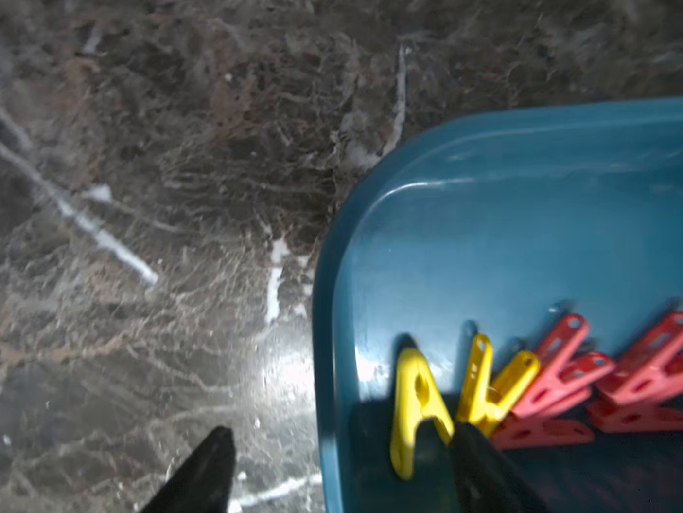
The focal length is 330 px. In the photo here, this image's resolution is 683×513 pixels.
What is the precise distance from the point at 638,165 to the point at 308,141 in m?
0.156

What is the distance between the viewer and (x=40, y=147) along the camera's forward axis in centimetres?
13.3

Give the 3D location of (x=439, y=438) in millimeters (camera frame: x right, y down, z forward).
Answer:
(50, 87, 168)

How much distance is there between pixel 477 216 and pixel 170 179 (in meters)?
0.139

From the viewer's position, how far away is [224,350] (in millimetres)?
160

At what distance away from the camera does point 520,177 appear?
5.97 inches

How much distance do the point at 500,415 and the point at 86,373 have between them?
7.96 inches

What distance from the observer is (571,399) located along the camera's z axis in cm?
16.7

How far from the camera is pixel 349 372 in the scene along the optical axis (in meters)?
0.161

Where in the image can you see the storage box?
[561,136]

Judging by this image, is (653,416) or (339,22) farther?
(653,416)

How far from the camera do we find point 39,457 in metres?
0.162

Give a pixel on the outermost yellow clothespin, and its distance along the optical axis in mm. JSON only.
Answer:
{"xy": [415, 404], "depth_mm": 156}

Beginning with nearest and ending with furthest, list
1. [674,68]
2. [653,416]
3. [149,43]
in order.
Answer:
[149,43] < [674,68] < [653,416]

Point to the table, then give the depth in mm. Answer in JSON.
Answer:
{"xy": [81, 273], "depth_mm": 145}

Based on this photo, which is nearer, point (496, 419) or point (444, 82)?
point (444, 82)

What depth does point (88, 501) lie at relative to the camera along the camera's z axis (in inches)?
6.69

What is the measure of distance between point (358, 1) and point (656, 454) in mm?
247

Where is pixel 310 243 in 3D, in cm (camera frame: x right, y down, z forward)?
(-1.4, -0.6, 15.2)

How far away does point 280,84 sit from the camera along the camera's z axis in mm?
137
